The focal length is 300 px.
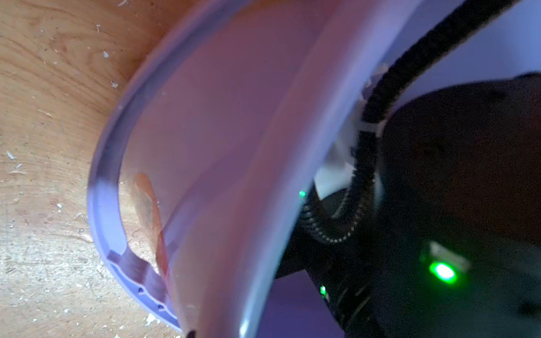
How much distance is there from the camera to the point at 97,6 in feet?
0.562

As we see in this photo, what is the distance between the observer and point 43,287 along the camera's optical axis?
0.623 feet

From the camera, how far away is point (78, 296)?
0.684ft

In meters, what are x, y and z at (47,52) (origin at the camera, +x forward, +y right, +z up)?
(0.159, -0.131, 0.064)

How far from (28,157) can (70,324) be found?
129 mm

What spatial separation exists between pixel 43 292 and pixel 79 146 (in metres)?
0.104

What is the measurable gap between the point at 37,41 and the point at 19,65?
0.017 metres

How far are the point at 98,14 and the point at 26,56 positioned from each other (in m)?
0.048

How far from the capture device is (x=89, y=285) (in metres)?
0.212

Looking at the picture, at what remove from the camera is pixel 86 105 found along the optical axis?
18.0cm

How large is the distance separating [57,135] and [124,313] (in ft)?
0.499

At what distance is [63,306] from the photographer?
7.97 inches

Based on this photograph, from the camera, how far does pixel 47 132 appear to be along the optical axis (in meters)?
0.168

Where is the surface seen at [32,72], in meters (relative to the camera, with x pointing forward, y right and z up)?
(0.156, -0.139, 0.053)

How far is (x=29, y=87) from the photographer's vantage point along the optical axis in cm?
15.7

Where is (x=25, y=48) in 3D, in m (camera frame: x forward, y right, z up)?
(0.152, -0.139, 0.064)

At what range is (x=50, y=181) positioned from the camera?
0.579 feet
